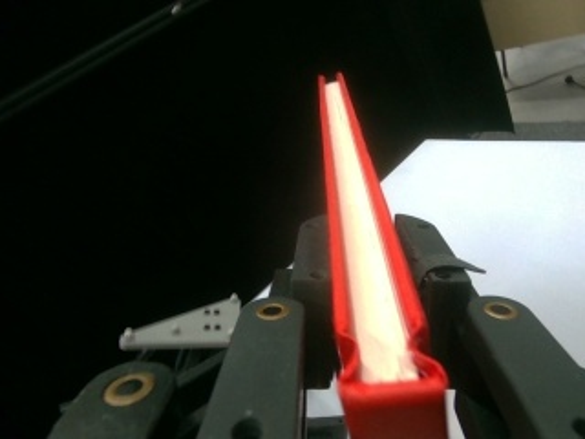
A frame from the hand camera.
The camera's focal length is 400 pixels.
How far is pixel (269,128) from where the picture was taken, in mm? Looks like 1292 millimetres.
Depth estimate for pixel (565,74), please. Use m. Depth: 1.791 metres.
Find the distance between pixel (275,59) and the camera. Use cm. Somewhere near 126.0 centimetres.
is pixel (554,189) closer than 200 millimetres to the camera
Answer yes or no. No.
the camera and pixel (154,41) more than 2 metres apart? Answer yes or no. No.
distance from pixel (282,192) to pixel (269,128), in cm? I get 21.4 centimetres.
